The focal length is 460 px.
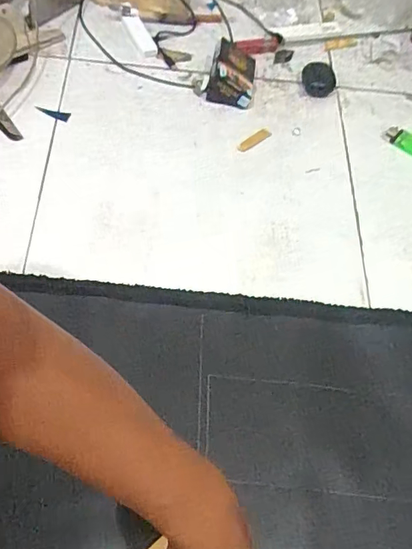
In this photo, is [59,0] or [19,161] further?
[59,0]

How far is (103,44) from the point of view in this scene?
2.486ft

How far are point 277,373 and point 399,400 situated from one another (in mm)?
126

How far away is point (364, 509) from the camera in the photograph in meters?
0.446

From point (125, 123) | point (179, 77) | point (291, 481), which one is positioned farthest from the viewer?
point (179, 77)

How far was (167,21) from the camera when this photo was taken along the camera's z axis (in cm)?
79.7

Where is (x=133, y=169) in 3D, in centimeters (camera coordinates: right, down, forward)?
(-10.2, -13.1, 61.4)

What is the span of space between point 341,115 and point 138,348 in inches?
18.60

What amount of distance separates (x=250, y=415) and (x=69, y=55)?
23.63 inches

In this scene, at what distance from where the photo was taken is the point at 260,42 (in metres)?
0.790

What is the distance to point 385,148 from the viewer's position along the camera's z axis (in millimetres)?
715

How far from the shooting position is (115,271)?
1.721 feet

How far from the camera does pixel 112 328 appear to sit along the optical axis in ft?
1.583

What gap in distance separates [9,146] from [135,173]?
17.6 centimetres

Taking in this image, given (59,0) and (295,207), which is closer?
(295,207)

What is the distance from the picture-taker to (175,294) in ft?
1.730

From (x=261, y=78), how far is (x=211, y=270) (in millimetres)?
358

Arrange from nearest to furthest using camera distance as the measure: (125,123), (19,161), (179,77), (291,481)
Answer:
(291,481)
(19,161)
(125,123)
(179,77)

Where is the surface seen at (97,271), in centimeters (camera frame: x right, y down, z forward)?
(-13.0, 0.0, 52.0)

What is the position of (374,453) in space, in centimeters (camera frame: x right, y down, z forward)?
(16.1, 18.3, 47.5)

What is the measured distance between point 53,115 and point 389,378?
53.8 centimetres

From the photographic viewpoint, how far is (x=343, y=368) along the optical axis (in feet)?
1.667
